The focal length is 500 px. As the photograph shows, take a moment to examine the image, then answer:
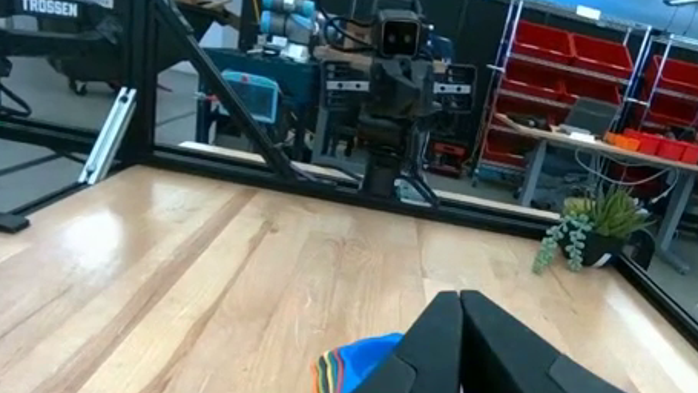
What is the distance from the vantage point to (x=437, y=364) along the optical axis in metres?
0.068

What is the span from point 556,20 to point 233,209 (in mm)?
4312

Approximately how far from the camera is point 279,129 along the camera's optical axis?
2785 millimetres

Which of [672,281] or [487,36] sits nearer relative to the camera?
[672,281]

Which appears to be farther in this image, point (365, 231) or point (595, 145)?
point (595, 145)

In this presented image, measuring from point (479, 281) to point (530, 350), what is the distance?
1.708ft

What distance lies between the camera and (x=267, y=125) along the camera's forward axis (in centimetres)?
271.1

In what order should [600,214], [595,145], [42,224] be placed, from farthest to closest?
[595,145], [600,214], [42,224]

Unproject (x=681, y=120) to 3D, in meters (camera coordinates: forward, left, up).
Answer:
(4.115, -2.956, 0.682)

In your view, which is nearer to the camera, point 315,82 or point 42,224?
point 42,224

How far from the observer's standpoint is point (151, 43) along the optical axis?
2.350 feet

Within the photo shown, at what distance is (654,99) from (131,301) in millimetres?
4767

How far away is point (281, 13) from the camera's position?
9.262 ft

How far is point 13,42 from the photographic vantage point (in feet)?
2.534

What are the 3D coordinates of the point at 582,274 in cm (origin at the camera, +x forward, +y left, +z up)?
(64.5, -32.1, -10.6)

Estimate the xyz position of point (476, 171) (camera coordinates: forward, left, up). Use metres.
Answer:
(4.189, -1.100, 0.215)

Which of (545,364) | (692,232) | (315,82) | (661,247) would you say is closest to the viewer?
(545,364)

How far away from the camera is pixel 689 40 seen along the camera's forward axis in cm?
412.8

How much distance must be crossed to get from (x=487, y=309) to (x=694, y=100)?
5.017m

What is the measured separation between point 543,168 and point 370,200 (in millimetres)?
3328

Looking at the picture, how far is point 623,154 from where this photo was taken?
3028 mm

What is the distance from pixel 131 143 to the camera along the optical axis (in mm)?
747

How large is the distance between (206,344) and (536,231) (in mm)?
542
